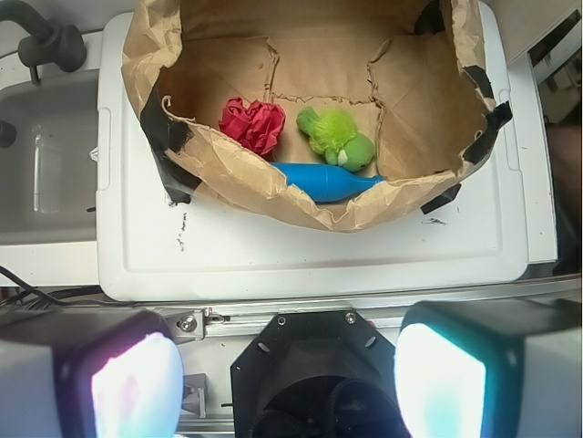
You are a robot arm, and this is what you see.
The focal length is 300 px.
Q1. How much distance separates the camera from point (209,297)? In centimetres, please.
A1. 28.1 centimetres.

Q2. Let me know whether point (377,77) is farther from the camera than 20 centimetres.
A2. Yes.

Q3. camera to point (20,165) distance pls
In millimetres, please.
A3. 334 millimetres.

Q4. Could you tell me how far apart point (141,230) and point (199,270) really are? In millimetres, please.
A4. 69 millimetres.

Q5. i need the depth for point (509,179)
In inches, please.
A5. 10.7 inches.

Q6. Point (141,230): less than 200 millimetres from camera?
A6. No.

